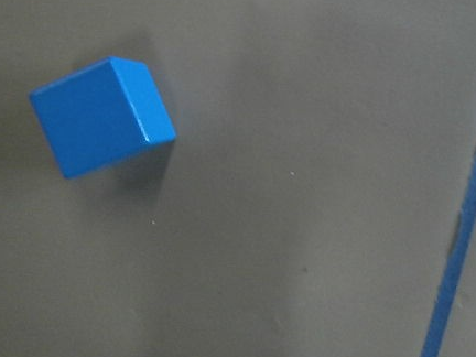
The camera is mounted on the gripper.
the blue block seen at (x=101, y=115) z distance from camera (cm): 26.1
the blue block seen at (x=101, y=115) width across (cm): 6.4
